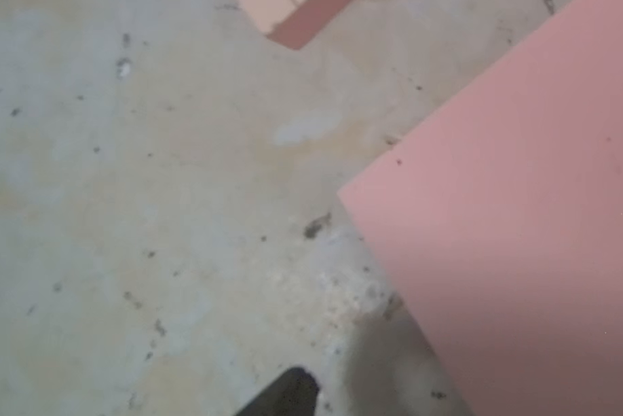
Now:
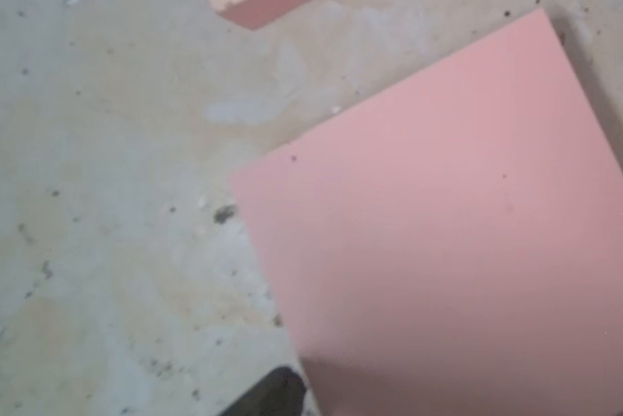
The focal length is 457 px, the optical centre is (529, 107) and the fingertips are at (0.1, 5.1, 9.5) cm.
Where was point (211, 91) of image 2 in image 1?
[272, 117]
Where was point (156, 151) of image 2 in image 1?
[235, 188]
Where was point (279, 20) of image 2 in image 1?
[320, 33]
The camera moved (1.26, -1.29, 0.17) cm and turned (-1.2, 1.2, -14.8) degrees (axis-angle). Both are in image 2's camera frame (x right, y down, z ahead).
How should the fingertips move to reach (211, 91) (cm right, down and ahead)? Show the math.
Same point in image 1: (272, 117)
Lens distortion: small
Corrected for the turn = (272, 117) rotated by (1.2, -1.2, 14.8) degrees = (266, 39)
Shift in x = 266 - 211 = 55 px
Pixels from centre = 266 - 529 = -263 px
Depth = (focal length * move right - pixels from centre * move ahead) / shift = (457 * 1.26 - (-263) * 0.17) / 55 = (575.82 - (-44.71)) / 55 = 620.53 / 55 = 11.3 cm
Right of the camera = (x - centre x) * depth / focal length = (211 - 529) * 11.3 / 457 = -7.9 cm
Down from the camera = (y - centre y) * depth / focal length = (91 - 107) * 11.3 / 457 = -0.4 cm
Offset = (right, down, depth) - fingertips = (-7.9, -0.4, 11.3) - (0.1, 5.1, 9.5) = (-8.0, -5.5, 1.8) cm
Between the fingers? no
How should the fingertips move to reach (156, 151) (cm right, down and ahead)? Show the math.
Same point in image 1: (235, 188)
Lens distortion: small
Corrected for the turn = (235, 188) rotated by (1.2, -1.2, 14.8) degrees = (212, 99)
Shift in x = 212 - 156 = 56 px
Pixels from centre = 212 - 529 = -317 px
Depth = (focal length * move right - pixels from centre * move ahead) / shift = (457 * 1.26 - (-317) * 0.17) / 56 = (575.82 - (-53.89)) / 56 = 629.71 / 56 = 11.2 cm
Right of the camera = (x - centre x) * depth / focal length = (156 - 529) * 11.2 / 457 = -9.1 cm
Down from the camera = (y - centre y) * depth / focal length = (151 - 107) * 11.2 / 457 = 1.1 cm
Offset = (right, down, depth) - fingertips = (-9.1, 1.1, 11.2) - (0.1, 5.1, 9.5) = (-9.2, -4.0, 1.7) cm
Between the fingers? no
